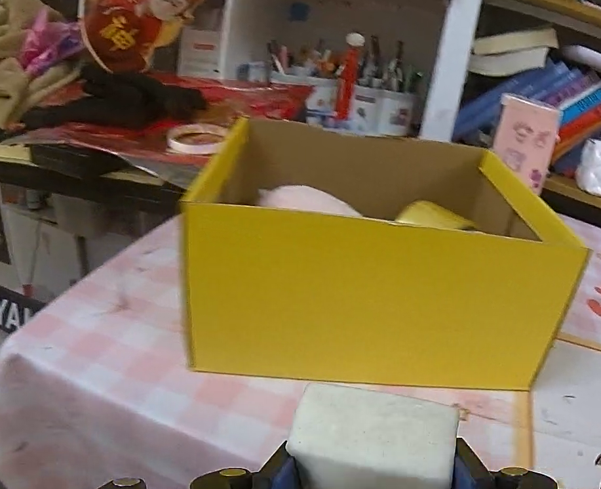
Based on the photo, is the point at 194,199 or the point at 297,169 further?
the point at 297,169

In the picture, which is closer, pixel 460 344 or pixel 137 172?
pixel 460 344

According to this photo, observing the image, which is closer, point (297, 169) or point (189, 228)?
point (189, 228)

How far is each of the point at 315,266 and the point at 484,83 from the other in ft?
2.052

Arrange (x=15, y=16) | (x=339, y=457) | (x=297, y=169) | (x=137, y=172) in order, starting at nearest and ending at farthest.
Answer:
(x=339, y=457)
(x=297, y=169)
(x=137, y=172)
(x=15, y=16)

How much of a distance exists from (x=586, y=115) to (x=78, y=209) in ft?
3.644

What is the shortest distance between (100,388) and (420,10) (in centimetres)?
92.4

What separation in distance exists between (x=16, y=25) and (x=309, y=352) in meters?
1.080

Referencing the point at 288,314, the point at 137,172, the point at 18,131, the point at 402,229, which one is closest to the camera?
the point at 402,229

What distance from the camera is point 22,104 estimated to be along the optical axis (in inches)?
31.78

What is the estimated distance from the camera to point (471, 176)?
0.455 m

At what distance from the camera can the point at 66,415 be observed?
30.4 cm

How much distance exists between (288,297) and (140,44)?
741mm

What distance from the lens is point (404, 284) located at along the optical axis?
0.895ft

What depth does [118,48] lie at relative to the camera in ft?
2.670

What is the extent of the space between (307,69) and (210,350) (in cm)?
75.2

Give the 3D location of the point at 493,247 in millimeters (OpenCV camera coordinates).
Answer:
(107, -1, 259)

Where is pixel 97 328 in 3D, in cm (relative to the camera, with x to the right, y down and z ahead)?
(-15.3, 5.6, 34.0)

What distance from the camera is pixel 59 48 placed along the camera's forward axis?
90.9cm

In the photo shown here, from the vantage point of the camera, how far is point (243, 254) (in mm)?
268

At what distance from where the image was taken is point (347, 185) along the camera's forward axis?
1.526 ft

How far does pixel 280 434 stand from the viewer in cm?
26.7

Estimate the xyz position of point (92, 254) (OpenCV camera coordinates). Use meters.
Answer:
(-0.545, 0.007, 1.197)
